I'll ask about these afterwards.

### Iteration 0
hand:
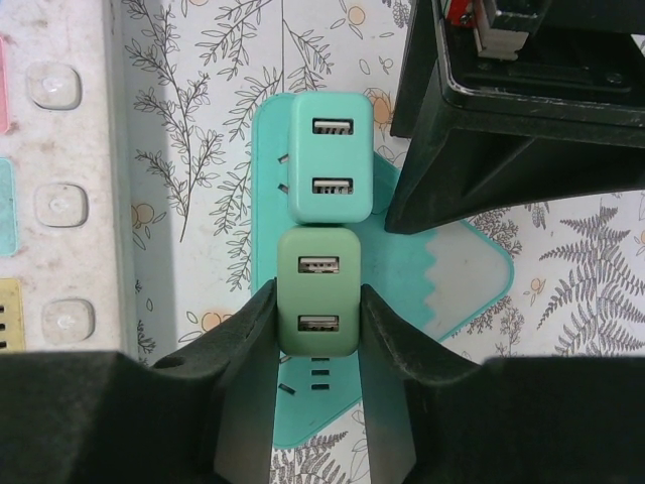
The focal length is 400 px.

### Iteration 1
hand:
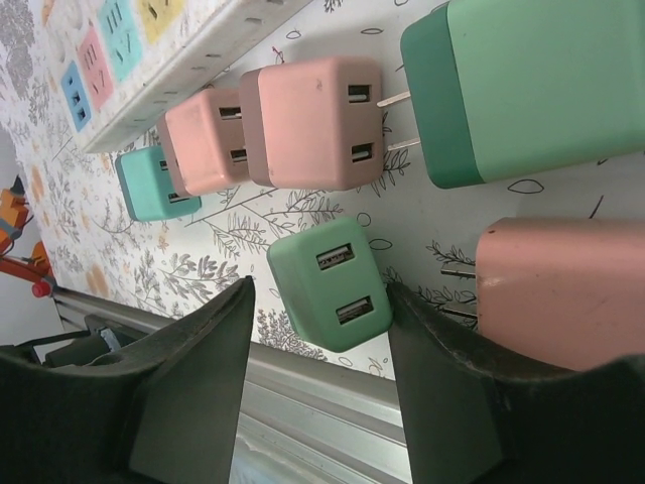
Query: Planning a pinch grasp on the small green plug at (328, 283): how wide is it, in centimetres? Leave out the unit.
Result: 3.5
